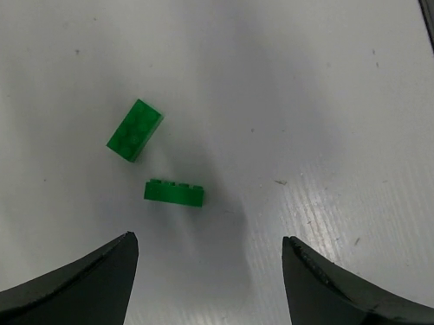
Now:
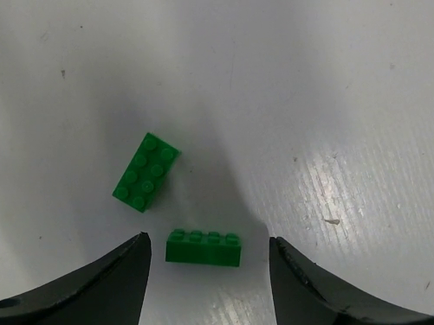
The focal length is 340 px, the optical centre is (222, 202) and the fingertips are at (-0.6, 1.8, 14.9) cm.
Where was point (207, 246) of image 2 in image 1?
[178, 188]
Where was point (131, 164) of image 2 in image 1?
[123, 122]
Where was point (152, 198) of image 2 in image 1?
[138, 149]
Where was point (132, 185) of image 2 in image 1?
[122, 138]
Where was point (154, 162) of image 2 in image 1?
[141, 121]
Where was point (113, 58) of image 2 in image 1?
[116, 42]
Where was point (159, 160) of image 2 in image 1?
[145, 120]
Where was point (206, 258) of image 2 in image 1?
[176, 199]
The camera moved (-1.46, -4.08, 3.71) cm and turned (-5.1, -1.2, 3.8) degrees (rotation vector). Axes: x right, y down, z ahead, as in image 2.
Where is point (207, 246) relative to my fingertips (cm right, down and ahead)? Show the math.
Match in image 1: (178, 188)
Lens distortion: small
Corrected for the turn = (178, 188) rotated by (5.1, 1.2, -3.8) degrees = (183, 160)
Parallax in y = 160 - 246 = -86 px
Pixels from centre = 160 - 202 = -42 px
Depth = (focal length * move down - pixels from centre * move ahead) / parallax = (340 * (-4.08) - (-42) * 3.71) / (-86) = (-1387.2 - (-155.82)) / (-86) = -1231.38 / (-86) = 14.3 cm
Right of the camera = (x - centre x) * depth / focal length = (207 - 222) * 14.3 / 340 = -0.6 cm
Down from the camera = (y - centre y) * depth / focal length = (246 - 202) * 14.3 / 340 = 1.9 cm
Offset = (right, down, depth) - fingertips = (-0.6, 1.9, 14.3) - (-0.6, 1.8, 14.9) = (0.0, 0.1, -0.6) cm
Between the fingers? yes
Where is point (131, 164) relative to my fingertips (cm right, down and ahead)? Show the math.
Match in image 1: (123, 122)
Lens distortion: small
Corrected for the turn = (123, 122) rotated by (5.1, 1.2, -3.8) degrees = (122, 97)
Parallax in y = 97 - 164 = -67 px
Pixels from centre = 97 - 202 = -105 px
Depth = (focal length * move down - pixels from centre * move ahead) / parallax = (340 * (-4.08) - (-105) * 3.71) / (-67) = (-1387.2 - (-389.55)) / (-67) = -997.65 / (-67) = 14.9 cm
Right of the camera = (x - centre x) * depth / focal length = (131 - 222) * 14.9 / 340 = -4.0 cm
Down from the camera = (y - centre y) * depth / focal length = (164 - 202) * 14.9 / 340 = -1.7 cm
Offset = (right, down, depth) - fingertips = (-4.0, -1.7, 14.9) - (-0.6, 1.8, 14.9) = (-3.4, -3.5, 0.0) cm
Between the fingers? no
